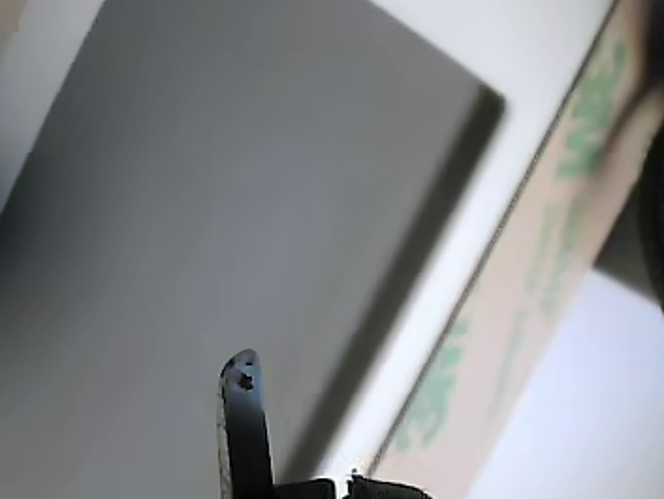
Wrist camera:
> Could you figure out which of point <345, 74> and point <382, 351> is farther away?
Point <382, 351>
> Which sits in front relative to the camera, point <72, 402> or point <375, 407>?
Point <72, 402>
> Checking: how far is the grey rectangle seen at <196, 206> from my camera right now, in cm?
Approximately 15.5 centimetres
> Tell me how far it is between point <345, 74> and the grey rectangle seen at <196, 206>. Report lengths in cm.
Approximately 2.6 centimetres
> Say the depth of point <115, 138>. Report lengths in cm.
Approximately 14.1 centimetres
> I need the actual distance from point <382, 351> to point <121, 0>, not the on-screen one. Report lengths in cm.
Approximately 8.2 centimetres
